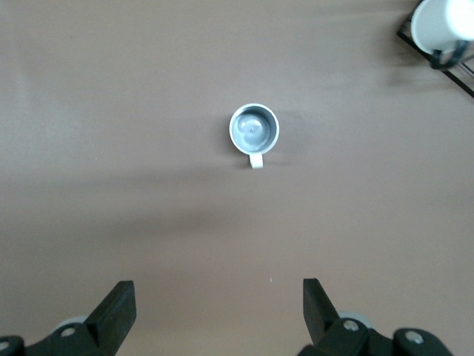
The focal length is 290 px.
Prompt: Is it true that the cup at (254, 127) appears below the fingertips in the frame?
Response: No.

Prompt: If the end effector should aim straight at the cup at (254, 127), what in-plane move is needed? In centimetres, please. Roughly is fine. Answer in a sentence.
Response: Getting the TCP in line with the cup at (254, 127) takes 4 cm to the right and 11 cm up.

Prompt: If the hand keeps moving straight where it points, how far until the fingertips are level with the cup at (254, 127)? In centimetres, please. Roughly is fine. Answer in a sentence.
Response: For the fingertips to be even with the cup at (254, 127), the arm must advance 41 cm.

